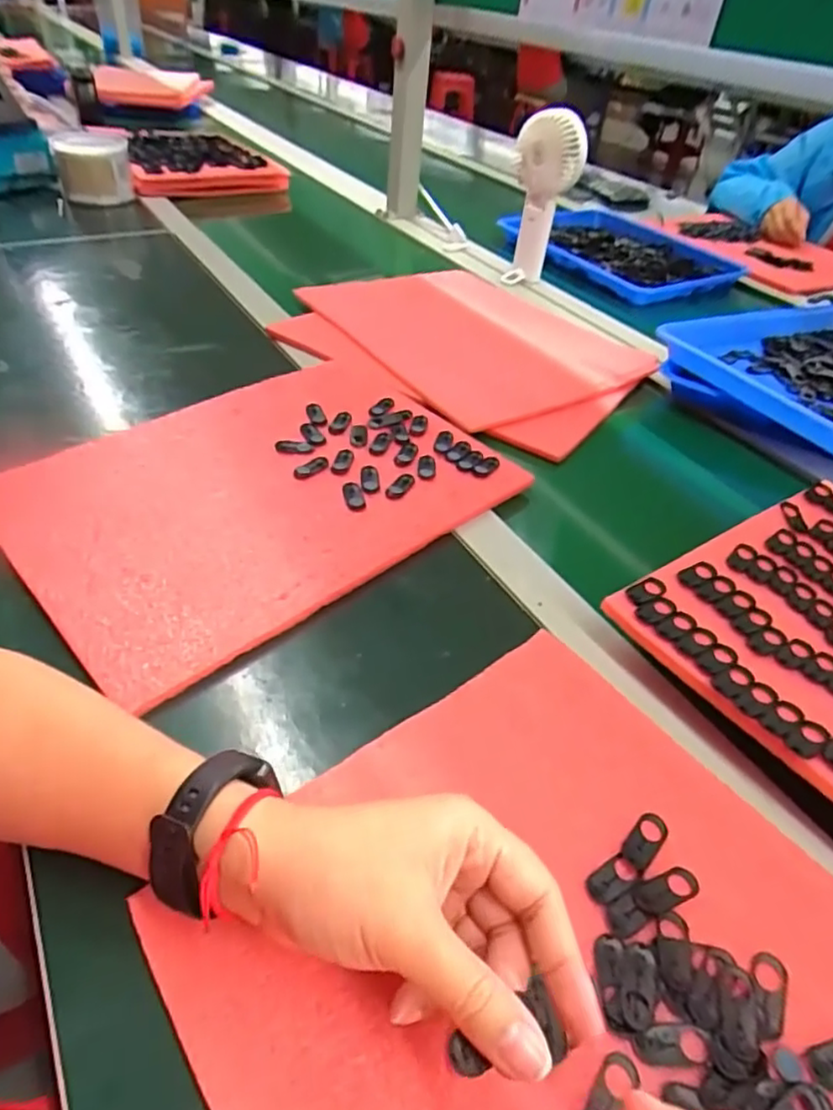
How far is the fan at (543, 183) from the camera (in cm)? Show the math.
Opposite edges: (556, 107), (536, 282)
Physical size ≈ 23.6 cm
Apparent size = √((556 − 536)² + (282 − 107)²) = 176 px
Focal length ≈ 640 px
Distance from the camera = focal length × physical size / apparent size = 640 × 23.6 / 176 = 85.8 cm
